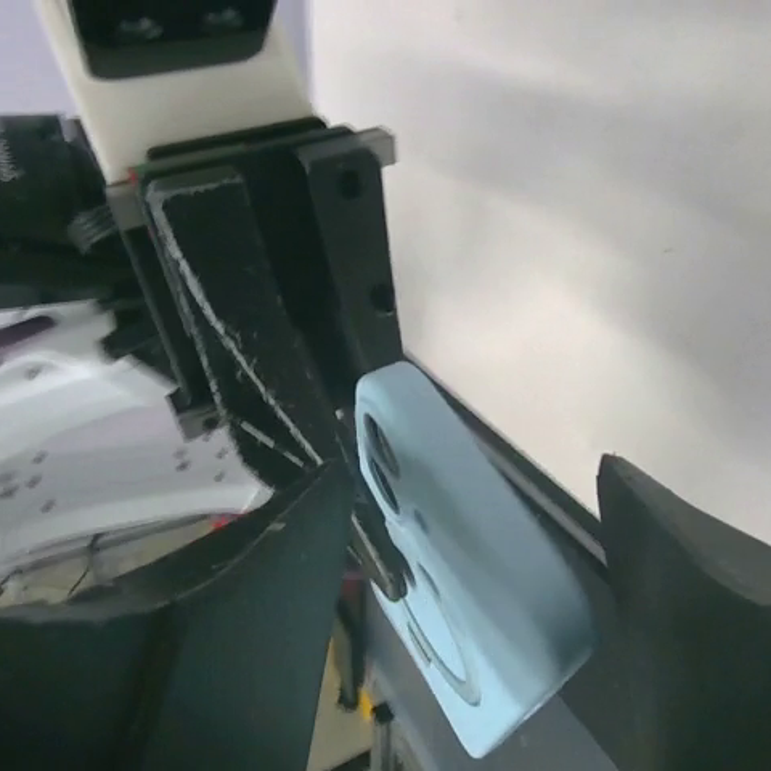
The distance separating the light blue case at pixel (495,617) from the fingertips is 3.6 cm.
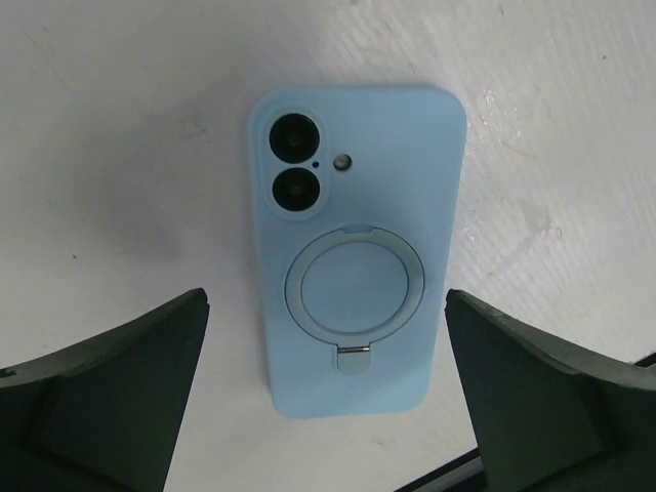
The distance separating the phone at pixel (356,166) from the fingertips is 4.9 cm.
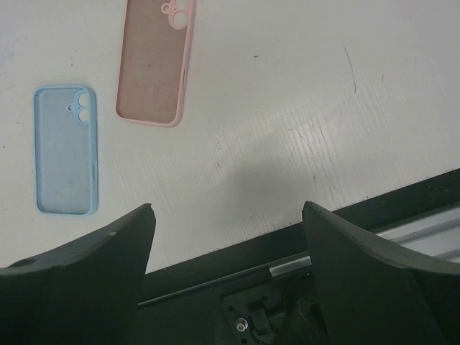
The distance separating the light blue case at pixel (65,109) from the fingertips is 27.6 cm.
